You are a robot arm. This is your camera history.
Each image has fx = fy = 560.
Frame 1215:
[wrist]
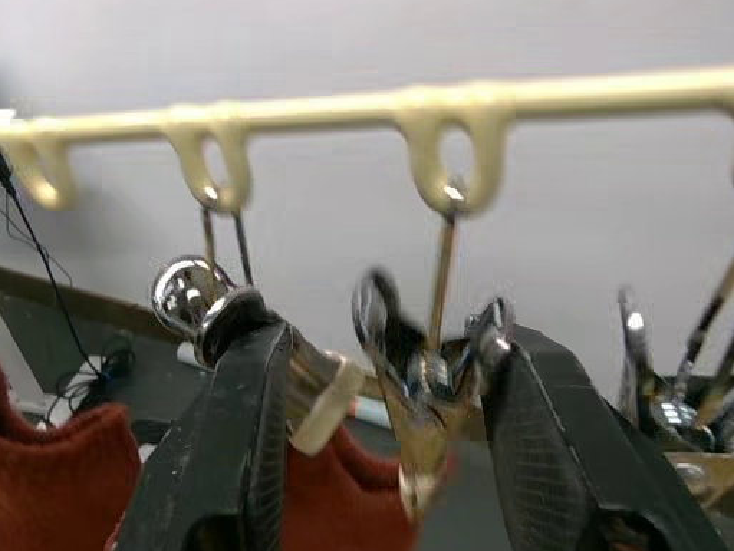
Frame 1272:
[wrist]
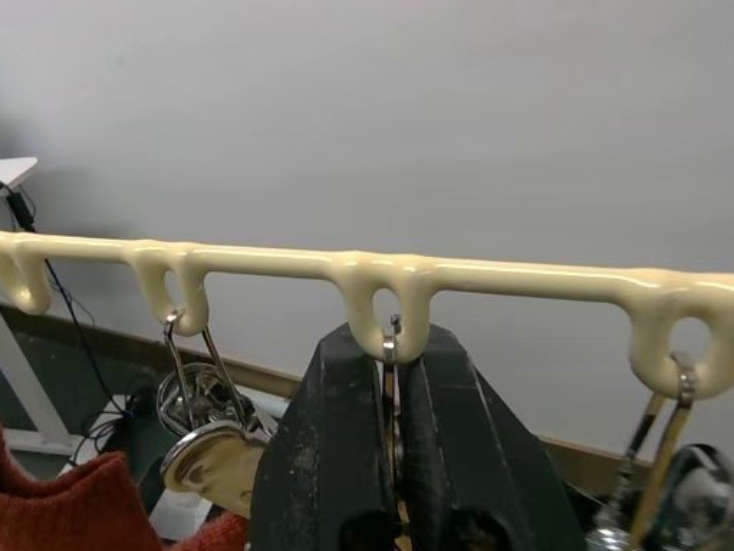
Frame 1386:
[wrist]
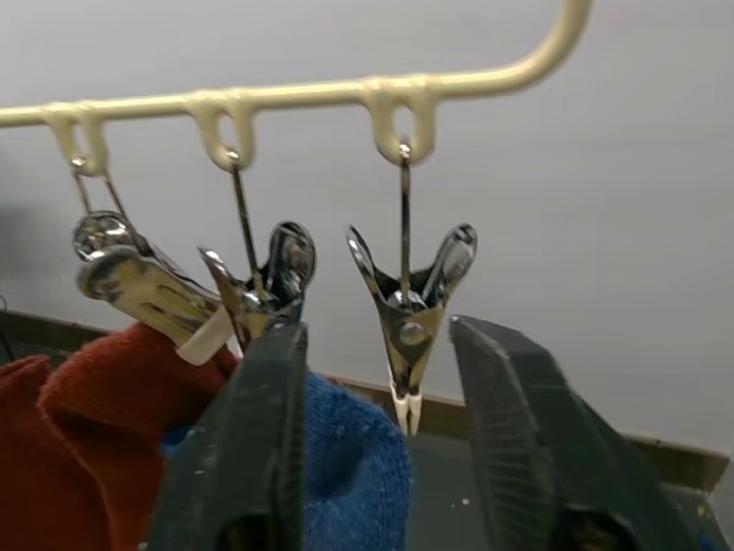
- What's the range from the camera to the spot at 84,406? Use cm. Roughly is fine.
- 15 centimeters
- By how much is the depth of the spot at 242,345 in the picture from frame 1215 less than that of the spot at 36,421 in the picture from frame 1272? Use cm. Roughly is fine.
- 95 centimeters
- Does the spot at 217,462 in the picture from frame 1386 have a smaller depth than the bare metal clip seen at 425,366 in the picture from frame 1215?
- yes
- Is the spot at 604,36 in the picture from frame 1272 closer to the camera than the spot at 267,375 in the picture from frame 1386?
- no
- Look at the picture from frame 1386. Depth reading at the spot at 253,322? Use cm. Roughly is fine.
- 14 centimeters
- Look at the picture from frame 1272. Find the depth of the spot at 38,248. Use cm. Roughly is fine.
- 10 centimeters
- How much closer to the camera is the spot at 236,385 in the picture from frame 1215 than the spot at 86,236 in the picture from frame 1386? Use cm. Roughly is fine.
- 6 centimeters
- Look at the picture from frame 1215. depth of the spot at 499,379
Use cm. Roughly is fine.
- 9 centimeters
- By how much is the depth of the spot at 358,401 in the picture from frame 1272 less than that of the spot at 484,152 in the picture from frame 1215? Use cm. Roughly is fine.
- 2 centimeters
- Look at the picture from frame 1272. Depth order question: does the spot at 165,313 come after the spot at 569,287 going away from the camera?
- yes
